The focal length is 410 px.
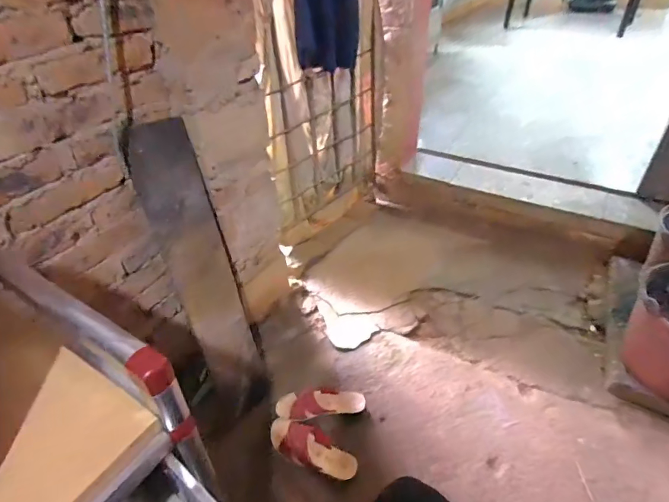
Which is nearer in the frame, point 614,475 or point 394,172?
point 614,475

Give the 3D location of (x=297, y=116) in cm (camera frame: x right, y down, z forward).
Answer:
(-13.2, -47.8, 144.8)

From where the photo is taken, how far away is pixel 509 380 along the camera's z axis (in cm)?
120.1

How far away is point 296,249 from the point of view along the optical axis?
1770 millimetres

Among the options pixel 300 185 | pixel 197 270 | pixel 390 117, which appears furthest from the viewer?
pixel 390 117

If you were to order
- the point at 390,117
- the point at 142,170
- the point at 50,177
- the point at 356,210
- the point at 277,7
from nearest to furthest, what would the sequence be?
the point at 50,177 → the point at 142,170 → the point at 277,7 → the point at 390,117 → the point at 356,210

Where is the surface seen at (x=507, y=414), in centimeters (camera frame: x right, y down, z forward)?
(47.0, 44.5, 113.0)

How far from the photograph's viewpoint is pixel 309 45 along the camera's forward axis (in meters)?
1.374

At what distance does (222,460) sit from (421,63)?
1.622 m

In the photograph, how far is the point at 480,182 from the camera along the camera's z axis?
6.073 feet

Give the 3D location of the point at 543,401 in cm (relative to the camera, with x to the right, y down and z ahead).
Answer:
(57.9, 41.7, 115.1)

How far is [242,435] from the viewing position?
0.996 metres

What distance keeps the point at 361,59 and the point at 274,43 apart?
47.9cm

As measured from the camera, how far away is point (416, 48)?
1.665 meters

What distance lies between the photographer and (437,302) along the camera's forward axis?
143.6 cm

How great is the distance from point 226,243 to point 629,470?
118.6 centimetres

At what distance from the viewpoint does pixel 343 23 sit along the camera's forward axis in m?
1.419

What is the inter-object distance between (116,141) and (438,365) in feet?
3.431

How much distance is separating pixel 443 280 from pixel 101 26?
1.878m

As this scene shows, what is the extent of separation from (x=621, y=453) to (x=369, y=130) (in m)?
1.446

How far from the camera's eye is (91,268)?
864mm

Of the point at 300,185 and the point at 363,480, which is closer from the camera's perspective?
the point at 363,480

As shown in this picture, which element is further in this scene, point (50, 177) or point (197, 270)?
point (197, 270)
